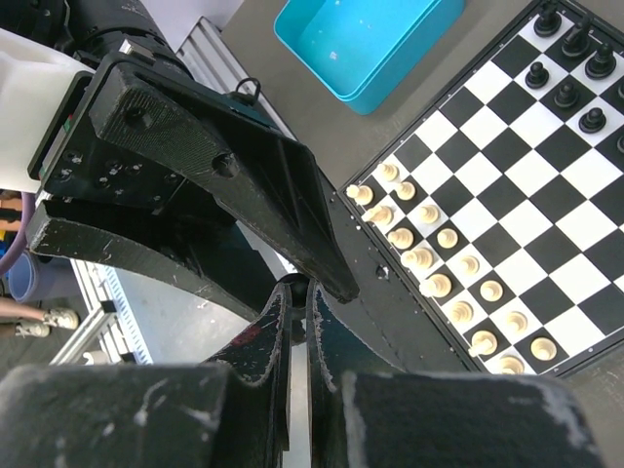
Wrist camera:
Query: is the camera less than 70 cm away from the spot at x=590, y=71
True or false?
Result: True.
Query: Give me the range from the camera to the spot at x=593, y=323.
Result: 35.4 cm, roughly.
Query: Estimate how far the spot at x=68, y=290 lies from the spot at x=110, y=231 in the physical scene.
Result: Roughly 233.7 cm in a straight line.
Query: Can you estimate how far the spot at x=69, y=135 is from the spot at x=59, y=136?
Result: It comes to 1.1 cm.
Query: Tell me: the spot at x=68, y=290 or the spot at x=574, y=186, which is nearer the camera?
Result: The closer one is the spot at x=574, y=186.
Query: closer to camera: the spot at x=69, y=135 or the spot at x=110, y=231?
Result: It's the spot at x=69, y=135.
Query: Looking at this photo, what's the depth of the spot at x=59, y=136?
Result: 13.7 cm.
